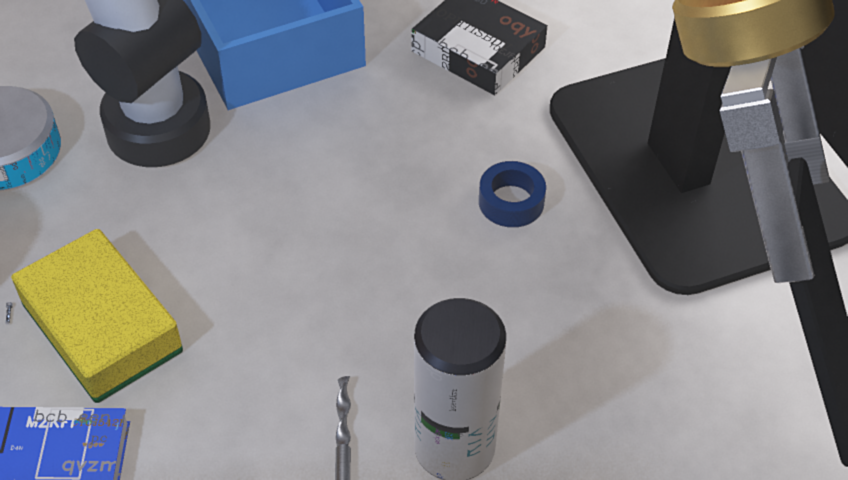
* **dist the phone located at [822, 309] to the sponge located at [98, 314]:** 18.5 in.
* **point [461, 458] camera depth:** 30.7 in.
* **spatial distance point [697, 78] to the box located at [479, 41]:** 8.6 in.
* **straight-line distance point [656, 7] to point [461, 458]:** 19.5 in.
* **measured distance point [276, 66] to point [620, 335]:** 13.7 in.
